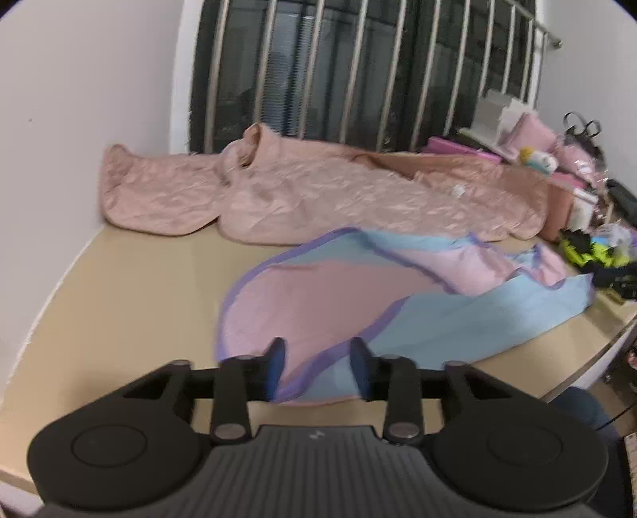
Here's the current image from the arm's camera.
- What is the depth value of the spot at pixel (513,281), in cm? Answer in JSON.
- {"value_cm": 32.9}
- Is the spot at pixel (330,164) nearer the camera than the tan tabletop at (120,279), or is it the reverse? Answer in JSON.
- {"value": "tan tabletop at (120,279)"}
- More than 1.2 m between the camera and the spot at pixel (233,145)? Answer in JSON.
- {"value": false}
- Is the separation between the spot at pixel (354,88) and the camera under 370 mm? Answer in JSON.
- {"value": false}
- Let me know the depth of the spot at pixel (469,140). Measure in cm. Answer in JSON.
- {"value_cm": 87.2}
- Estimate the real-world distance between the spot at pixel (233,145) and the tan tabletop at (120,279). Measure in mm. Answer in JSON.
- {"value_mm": 421}
